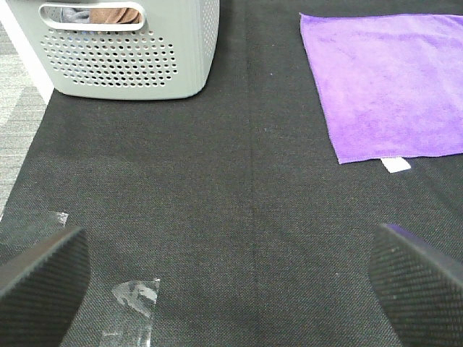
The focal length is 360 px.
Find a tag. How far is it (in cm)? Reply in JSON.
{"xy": [396, 165], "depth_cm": 39.4}
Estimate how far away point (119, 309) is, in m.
0.301
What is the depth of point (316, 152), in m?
0.405
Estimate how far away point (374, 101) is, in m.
0.453
